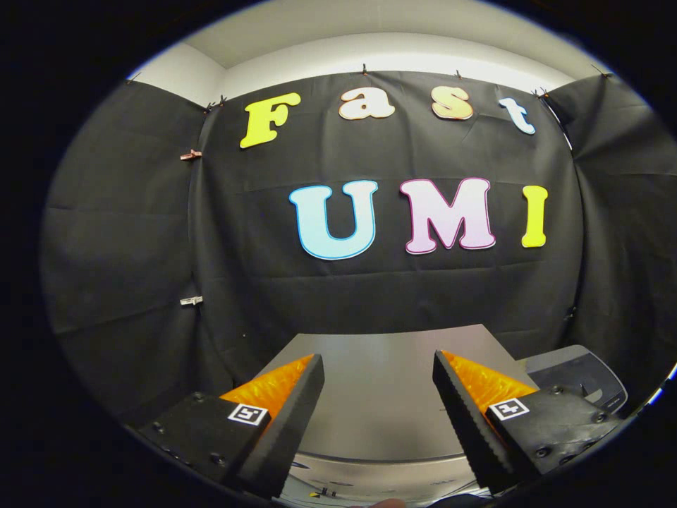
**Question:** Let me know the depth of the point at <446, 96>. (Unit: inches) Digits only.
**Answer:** 28.3

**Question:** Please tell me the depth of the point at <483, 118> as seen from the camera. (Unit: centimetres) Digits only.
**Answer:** 69.6

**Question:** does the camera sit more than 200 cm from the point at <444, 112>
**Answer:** no

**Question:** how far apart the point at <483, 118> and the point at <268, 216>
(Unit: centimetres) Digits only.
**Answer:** 103.0

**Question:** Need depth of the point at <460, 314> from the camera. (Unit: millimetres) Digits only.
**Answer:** 744

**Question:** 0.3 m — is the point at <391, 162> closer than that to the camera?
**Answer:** no

